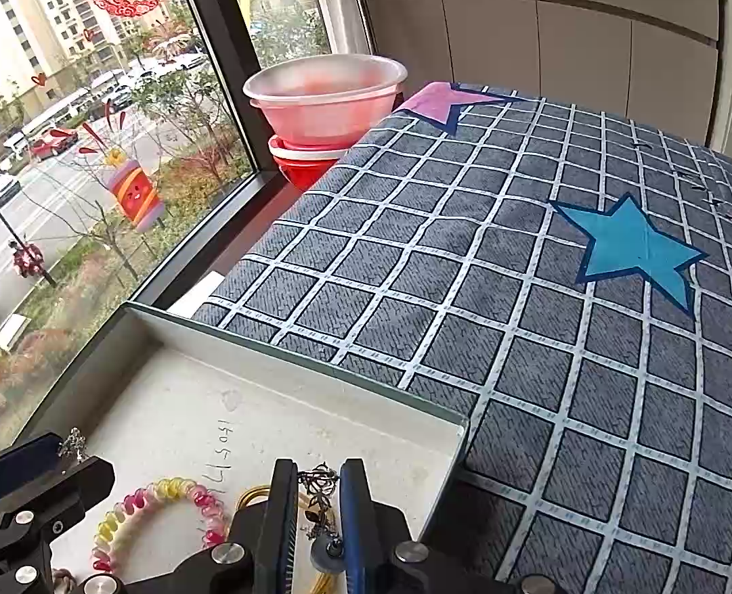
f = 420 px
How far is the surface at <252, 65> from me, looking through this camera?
101.0 cm
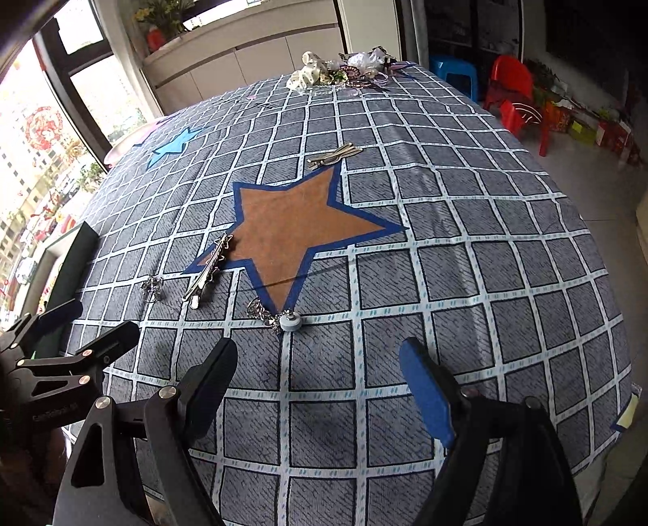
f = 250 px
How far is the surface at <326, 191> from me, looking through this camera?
19.0 cm
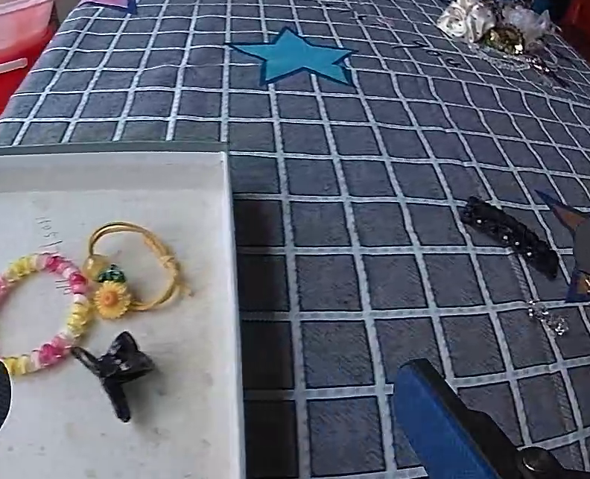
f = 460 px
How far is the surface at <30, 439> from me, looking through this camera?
16.0 cm
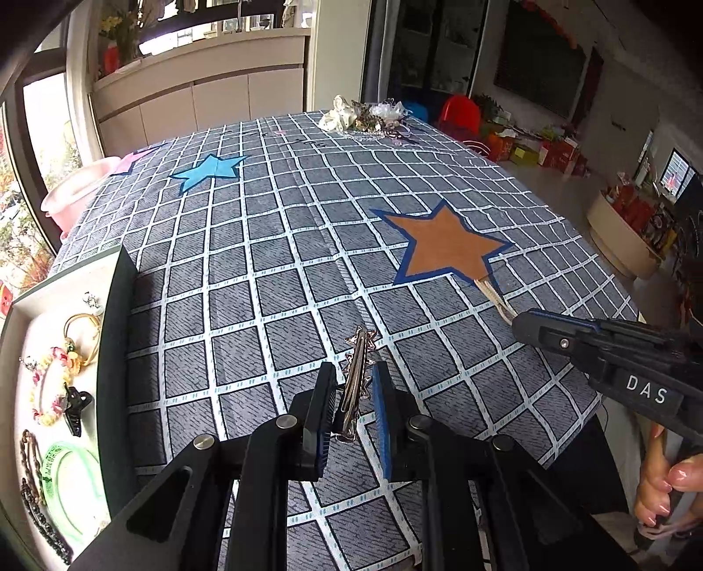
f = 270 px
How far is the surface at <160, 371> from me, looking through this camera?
14.5 cm
